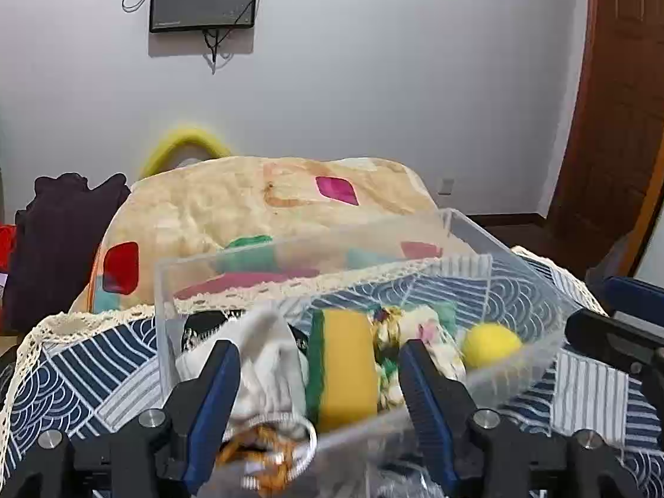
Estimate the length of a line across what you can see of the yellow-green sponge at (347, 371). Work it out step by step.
Physical span ≈ 3.1 cm
Endpoints: (307, 371), (376, 371)
Span in the image = 376 - 307 = 69 px
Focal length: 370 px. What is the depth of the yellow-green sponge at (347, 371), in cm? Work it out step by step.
Distance = focal length * physical span / span in the image = 370 * 3.1 / 69 = 16.6 cm
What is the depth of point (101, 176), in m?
1.311
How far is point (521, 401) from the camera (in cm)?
22.1
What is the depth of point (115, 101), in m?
1.177
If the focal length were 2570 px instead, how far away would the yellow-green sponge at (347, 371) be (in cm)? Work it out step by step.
Distance = focal length * physical span / span in the image = 2570 * 3.1 / 69 = 115.5 cm
